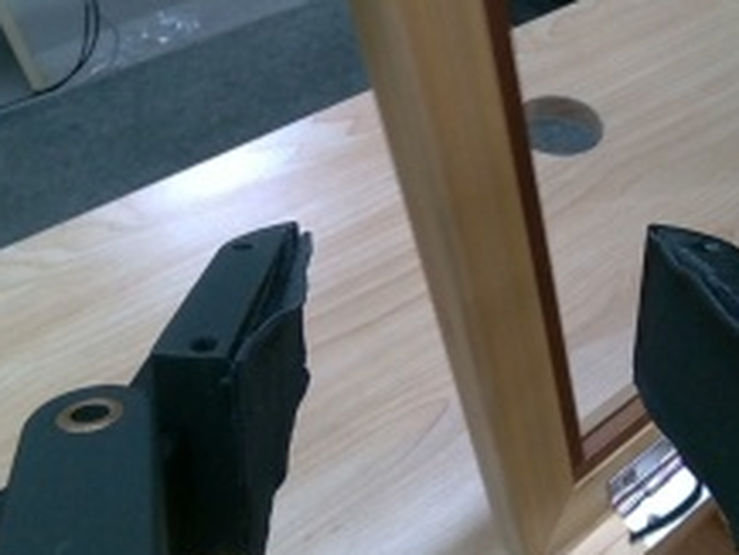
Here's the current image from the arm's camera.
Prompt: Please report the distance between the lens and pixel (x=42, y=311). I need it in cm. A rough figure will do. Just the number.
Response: 34

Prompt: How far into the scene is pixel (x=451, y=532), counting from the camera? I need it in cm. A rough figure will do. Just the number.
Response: 26

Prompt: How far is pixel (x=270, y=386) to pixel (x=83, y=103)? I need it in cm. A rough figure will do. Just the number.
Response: 155

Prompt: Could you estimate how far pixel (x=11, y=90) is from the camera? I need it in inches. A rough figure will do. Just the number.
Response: 60

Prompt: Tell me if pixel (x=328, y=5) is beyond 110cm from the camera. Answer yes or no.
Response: Yes.

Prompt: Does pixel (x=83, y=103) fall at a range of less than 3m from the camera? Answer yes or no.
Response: Yes.

